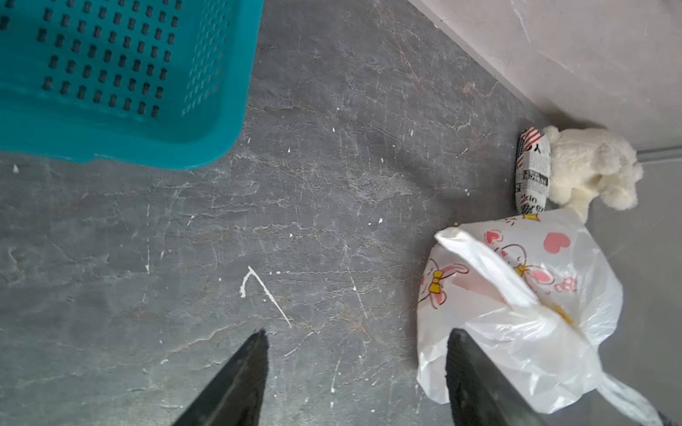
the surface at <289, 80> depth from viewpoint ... 0.301 m.
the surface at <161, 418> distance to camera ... 0.247 m.
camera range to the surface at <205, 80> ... 0.203 m.
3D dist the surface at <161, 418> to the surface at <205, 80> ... 0.239 m.
